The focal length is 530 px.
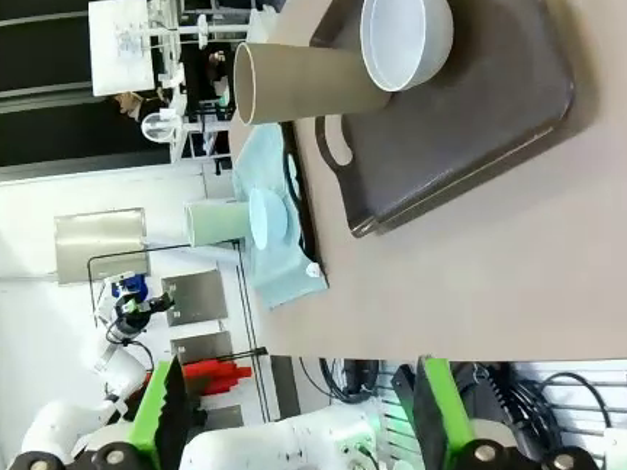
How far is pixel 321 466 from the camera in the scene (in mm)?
1049

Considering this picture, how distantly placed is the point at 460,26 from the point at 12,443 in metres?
4.317

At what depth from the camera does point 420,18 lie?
18.79 inches

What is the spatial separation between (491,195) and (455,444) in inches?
14.72

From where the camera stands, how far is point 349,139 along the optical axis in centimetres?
67.9

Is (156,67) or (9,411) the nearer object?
(156,67)

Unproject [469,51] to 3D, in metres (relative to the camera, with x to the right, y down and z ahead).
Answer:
(0.138, -0.160, 0.433)

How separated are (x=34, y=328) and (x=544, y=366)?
12.861ft

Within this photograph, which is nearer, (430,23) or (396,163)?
(430,23)

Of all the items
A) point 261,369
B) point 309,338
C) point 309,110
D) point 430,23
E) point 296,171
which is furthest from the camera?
point 261,369

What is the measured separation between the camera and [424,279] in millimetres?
565

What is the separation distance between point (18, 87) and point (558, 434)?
4.297 metres

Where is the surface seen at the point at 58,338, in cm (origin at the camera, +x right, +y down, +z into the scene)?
(-195.6, 80.8, 369.8)

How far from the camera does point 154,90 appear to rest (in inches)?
126.97

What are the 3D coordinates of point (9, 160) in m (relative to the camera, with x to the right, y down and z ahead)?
(-2.381, -0.586, 3.646)

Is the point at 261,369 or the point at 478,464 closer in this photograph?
the point at 478,464

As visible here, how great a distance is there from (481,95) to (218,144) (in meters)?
3.425

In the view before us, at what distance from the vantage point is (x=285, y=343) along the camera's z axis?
110.4 centimetres

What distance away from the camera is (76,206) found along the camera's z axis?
3.837 metres

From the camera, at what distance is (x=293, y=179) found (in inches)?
33.87

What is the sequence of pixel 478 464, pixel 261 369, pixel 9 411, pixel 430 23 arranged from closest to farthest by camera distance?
pixel 478 464 < pixel 430 23 < pixel 9 411 < pixel 261 369

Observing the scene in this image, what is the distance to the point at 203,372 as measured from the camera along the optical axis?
13.250 feet

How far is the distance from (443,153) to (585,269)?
19.1 centimetres
